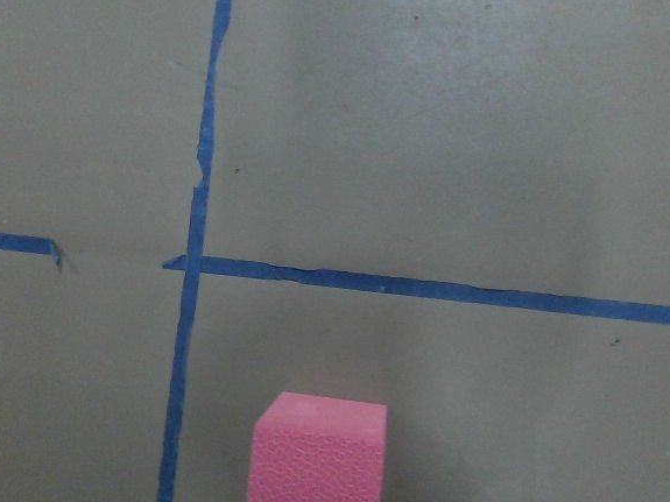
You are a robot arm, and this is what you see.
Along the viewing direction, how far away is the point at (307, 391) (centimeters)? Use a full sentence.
The distance between the lens and the point at (307, 391) is 31.0 cm.

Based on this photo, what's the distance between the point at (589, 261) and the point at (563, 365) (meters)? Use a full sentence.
The distance from the point at (589, 261) to the point at (563, 365) is 0.059 m.

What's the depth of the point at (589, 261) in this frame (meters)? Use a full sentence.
The distance from the camera to the point at (589, 261) is 0.295 m.

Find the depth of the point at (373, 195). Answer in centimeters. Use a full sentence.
Looking through the camera, the point at (373, 195) is about 30.9 cm away.

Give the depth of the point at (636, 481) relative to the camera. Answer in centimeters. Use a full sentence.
Relative to the camera, the point at (636, 481) sits at a depth of 29.0 cm.

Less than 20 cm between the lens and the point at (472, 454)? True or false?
False.

